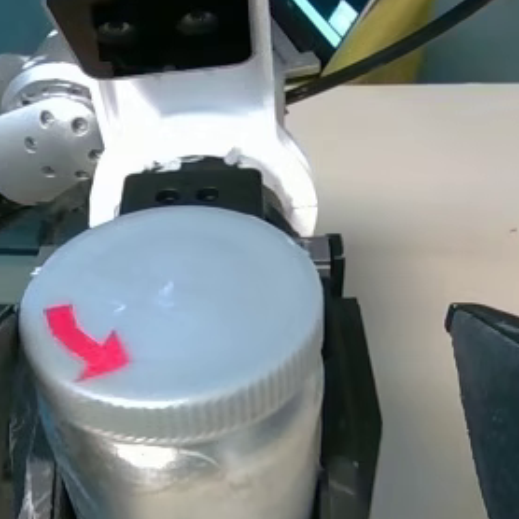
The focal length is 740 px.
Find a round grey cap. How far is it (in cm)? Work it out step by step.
Pixel: (170, 325)
Endpoints: (21, 325), (322, 325)
Size in pixels = 322 - 21 = 301 px
Physical size ~ 5.2 cm
Distance from the camera = focal length * physical size / size in pixels = 740 * 5.2 / 301 = 12.8 cm
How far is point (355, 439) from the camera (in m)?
0.15
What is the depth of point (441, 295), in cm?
43.0
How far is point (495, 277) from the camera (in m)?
0.44
